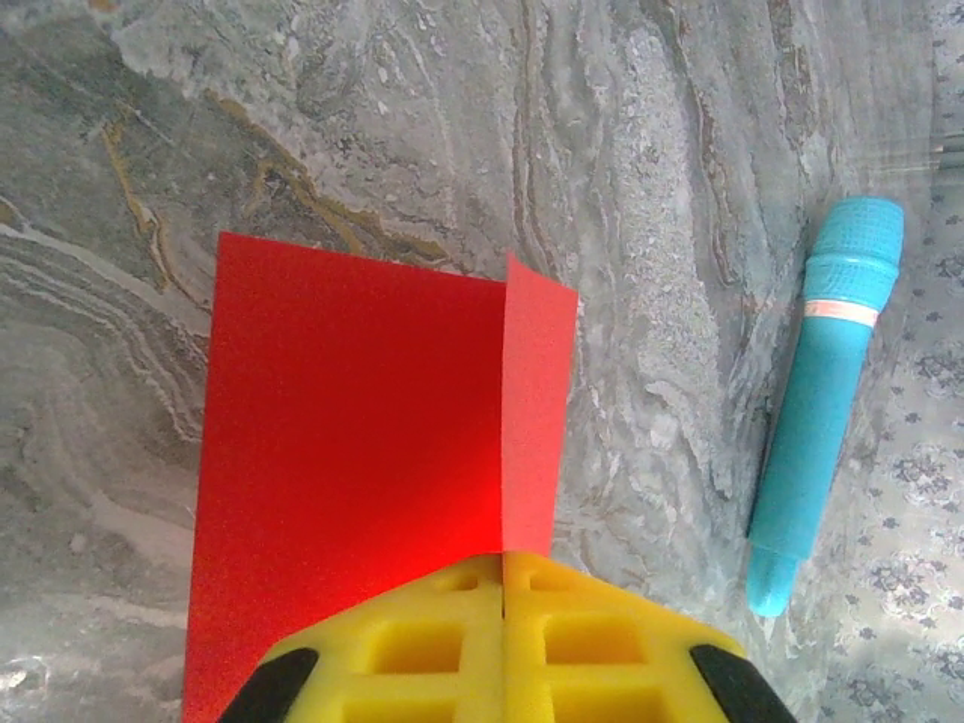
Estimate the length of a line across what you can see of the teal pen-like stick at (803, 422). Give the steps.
True size ~ 23.3 cm
Edge pixels: (748, 601), (874, 197)
Size in the image = sqrt((874 - 748)**2 + (601 - 197)**2) = 423 px
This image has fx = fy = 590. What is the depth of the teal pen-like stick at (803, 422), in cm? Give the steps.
Distance from the camera = focal length * true size / size in the image = 590 * 23.3 / 423 = 32.5 cm
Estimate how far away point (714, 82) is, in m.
0.24
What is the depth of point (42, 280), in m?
0.09
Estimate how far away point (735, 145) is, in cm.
25.8
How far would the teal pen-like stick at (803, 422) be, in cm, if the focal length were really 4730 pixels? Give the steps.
Distance from the camera = focal length * true size / size in the image = 4730 * 23.3 / 423 = 260.5 cm
